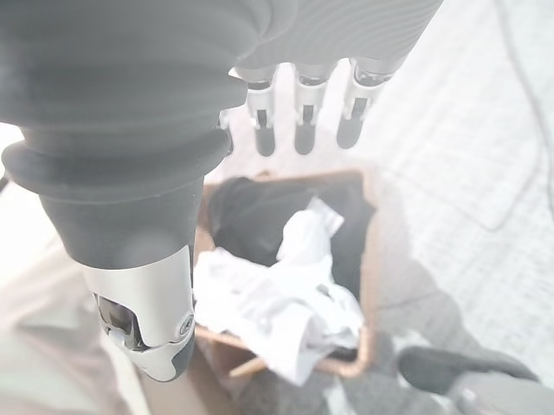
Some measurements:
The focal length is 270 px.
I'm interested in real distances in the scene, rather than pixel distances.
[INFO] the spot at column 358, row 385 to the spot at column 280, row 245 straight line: 0.322 m.
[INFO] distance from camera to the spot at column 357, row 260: 0.391 m.
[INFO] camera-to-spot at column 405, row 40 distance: 0.086 m.
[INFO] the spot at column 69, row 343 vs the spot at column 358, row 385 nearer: The spot at column 69, row 343.
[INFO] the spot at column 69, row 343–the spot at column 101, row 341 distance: 0.049 m.
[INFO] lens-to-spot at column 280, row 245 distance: 0.442 m.
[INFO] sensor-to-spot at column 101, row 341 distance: 0.479 m.
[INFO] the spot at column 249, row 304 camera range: 0.381 m.
